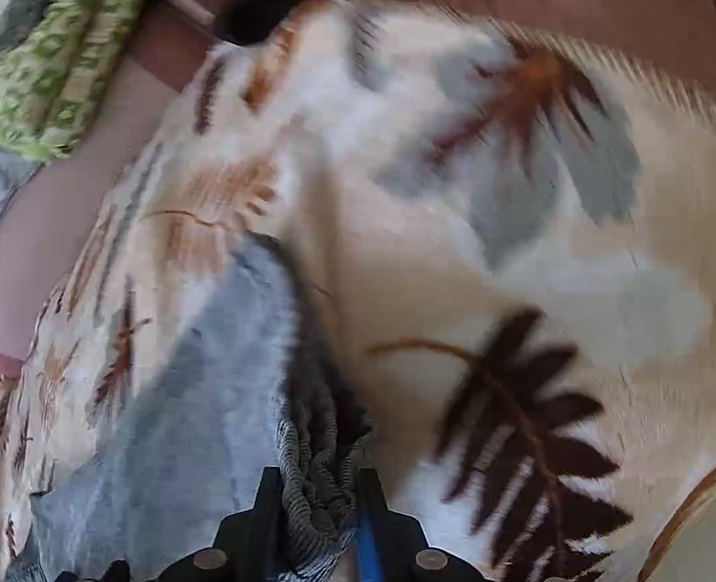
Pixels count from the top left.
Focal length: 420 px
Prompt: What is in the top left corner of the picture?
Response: A green and white patterned cloth

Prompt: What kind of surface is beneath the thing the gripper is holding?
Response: It is a soft, cream-coloured fabric printed with leaves in brown, orange and grey.

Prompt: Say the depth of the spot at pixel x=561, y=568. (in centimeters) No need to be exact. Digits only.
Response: 10

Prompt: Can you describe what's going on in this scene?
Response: A black two-fingered gripper is pinching the ribbed, bunched-up edge of a grey piece of fabric. Underneath is a cream cloth with a leaf pattern, and a green and white patterned cloth lies off to one side. Parts of the view are blurry.

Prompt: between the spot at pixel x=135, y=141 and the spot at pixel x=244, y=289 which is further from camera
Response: spot at pixel x=135, y=141

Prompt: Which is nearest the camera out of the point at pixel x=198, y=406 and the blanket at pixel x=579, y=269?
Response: blanket

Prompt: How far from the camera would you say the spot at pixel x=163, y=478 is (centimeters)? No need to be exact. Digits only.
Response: 20

